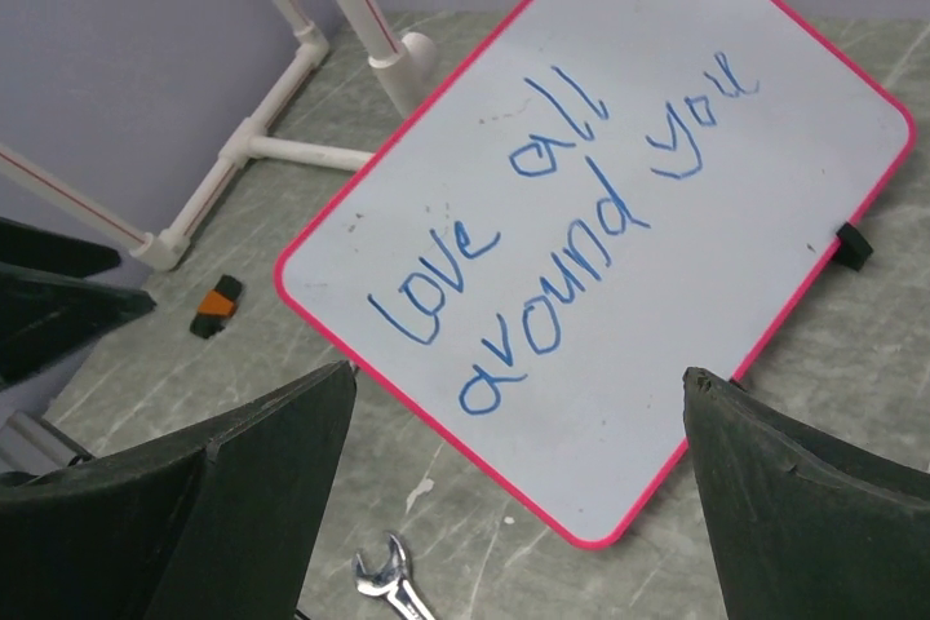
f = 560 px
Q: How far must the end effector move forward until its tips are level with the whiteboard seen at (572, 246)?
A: 20.9 centimetres
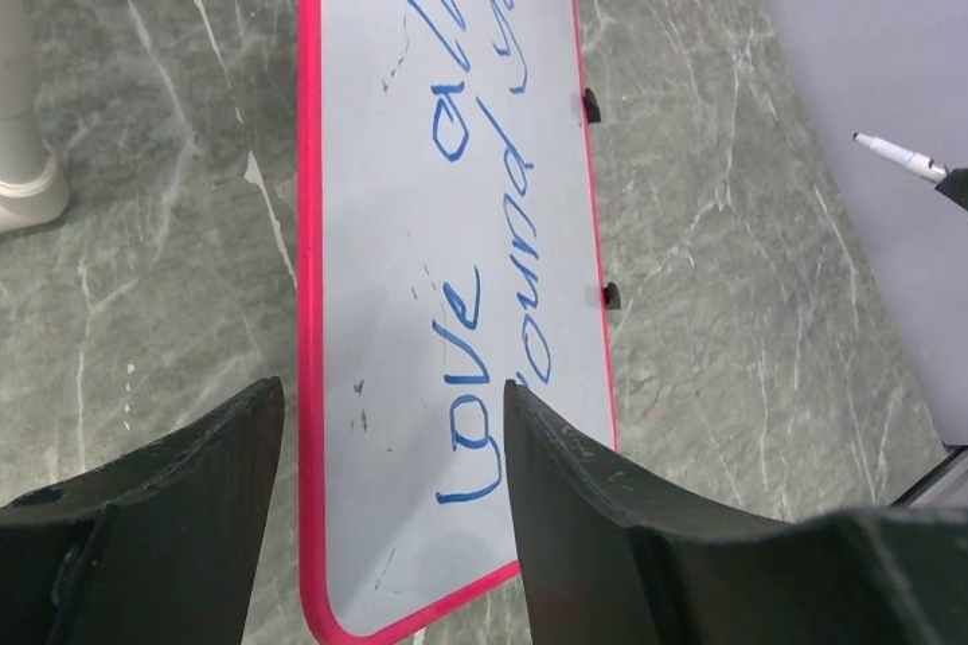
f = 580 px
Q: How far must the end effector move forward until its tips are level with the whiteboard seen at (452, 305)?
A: 6.9 centimetres
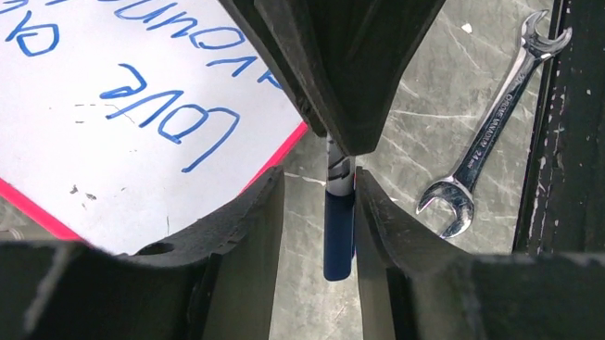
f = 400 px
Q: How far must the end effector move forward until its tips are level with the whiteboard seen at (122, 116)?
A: 8.0 centimetres
